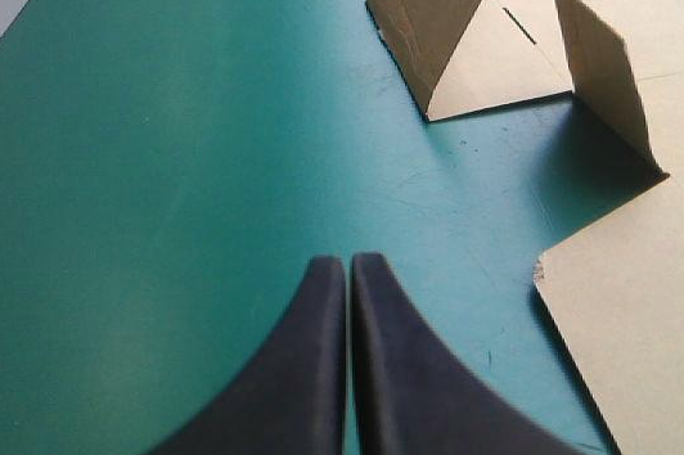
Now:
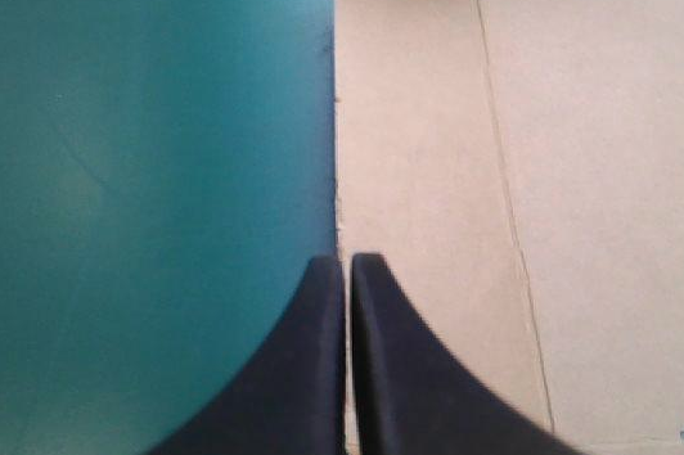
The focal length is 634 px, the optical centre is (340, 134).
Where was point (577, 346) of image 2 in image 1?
[638, 325]
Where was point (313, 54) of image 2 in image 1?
[369, 95]
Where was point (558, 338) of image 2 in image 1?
[617, 317]
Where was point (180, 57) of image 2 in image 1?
[252, 97]
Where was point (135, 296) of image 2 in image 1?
[192, 269]
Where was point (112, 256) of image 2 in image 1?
[175, 238]
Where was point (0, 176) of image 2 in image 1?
[84, 178]
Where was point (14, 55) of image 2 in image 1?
[111, 96]
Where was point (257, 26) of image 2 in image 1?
[321, 77]
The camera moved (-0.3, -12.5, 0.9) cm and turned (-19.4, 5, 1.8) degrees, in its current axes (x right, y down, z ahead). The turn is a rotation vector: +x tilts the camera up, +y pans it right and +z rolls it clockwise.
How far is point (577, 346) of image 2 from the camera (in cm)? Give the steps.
Same point in image 1: (638, 325)
Lens distortion: small
With the camera's turn undone = (638, 325) rotated by (19.4, -5, -1.8) degrees = (565, 94)
Shift in y = 94 - 346 = -252 px
Pixels from centre = 94 - 134 = -40 px
Depth = (focal length * move down - pixels from centre * move ahead) / shift = (634 * (-12.5) - (-40) * 0.9) / (-252) = (-7925 - (-36)) / (-252) = -7889 / (-252) = 31.3 cm
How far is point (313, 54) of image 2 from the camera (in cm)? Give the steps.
Same point in image 1: (369, 95)
Lens distortion: small
With the camera's turn undone = (369, 95) rotated by (19.4, -5, -1.8) degrees = (308, -134)
Shift in y = -134 - 54 = -188 px
Pixels from centre = -134 - 134 = -268 px
Depth = (focal length * move down - pixels from centre * move ahead) / shift = (634 * (-12.5) - (-268) * 0.9) / (-188) = (-7925 - (-241.2)) / (-188) = -7683.8 / (-188) = 40.9 cm
